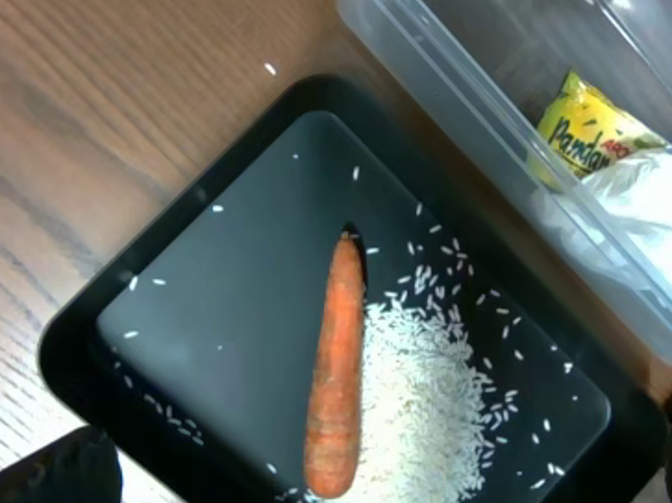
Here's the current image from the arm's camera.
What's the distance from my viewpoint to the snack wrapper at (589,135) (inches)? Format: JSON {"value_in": 12.4}
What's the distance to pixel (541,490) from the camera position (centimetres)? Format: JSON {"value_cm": 33.8}
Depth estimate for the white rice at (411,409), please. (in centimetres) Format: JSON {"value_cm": 32.3}
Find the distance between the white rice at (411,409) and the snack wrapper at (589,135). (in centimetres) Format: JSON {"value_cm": 17.7}
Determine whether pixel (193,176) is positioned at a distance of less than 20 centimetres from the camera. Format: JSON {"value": false}
